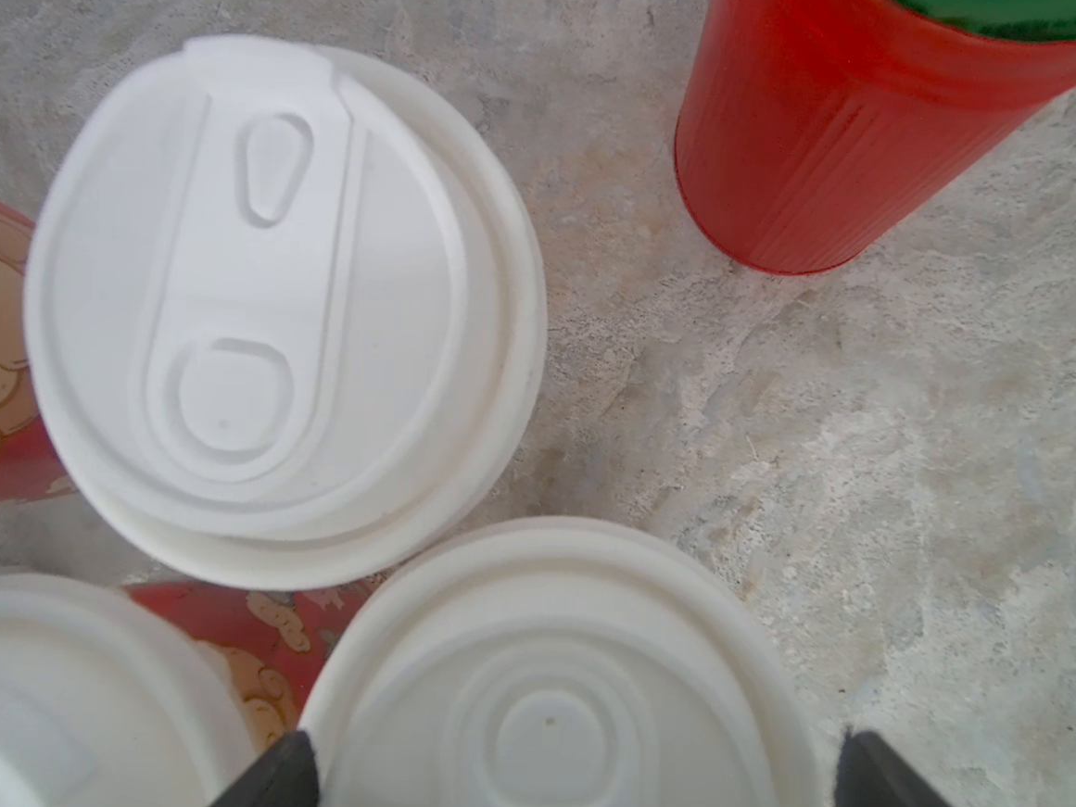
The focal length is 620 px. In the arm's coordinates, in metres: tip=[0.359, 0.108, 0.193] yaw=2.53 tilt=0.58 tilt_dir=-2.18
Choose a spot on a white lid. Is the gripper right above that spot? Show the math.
White lid: pixel (572, 791)
Going straight down, the gripper lands at: (595, 766)
Error right in the picture ~ -0.003 m
Error up in the picture ~ 0.000 m
Picture right, in the arm's axes = (cos(yaw), sin(yaw)) = (cos(2.53), sin(2.53)) = (-0.819, 0.574)
Picture up, in the arm's axes = (-sin(yaw), cos(yaw)) = (-0.574, -0.819)
Move = error right * picture right + error up * picture up = -0.003 * (-0.819, 0.574) + 0.000 * (-0.574, -0.819) = (0.002, -0.002) m
Goal = tip + move = (0.359, 0.108) + (0.002, -0.002) = (0.361, 0.106) m
Distance to move = sqrt(0.002**2 + (-0.002)**2) = 0.003 m
Lined up (within 0.02 m)? 0.003 < 0.02, so yes
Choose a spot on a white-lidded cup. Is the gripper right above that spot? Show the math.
White-lidded cup: pixel (288, 274)
Going straight down, the gripper lands at: (595, 766)
Error right in the picture ~ -0.049 m
Error up in the picture ~ 0.070 m
Picture right, in the arm's axes = (cos(yaw), sin(yaw)) = (cos(2.53), sin(2.53)) = (-0.819, 0.574)
Picture up, in the arm's axes = (-sin(yaw), cos(yaw)) = (-0.574, -0.819)
Move = error right * picture right + error up * picture up = -0.049 * (-0.819, 0.574) + 0.070 * (-0.574, -0.819) = (0.000, -0.085) m
Goal = tip + move = (0.359, 0.108) + (0.000, -0.085) = (0.359, 0.023) m
Distance to move = sqrt(0.000**2 + (-0.085)**2) = 0.085 m
Lined up (within 0.02 m)? 0.085 >= 0.02, so no
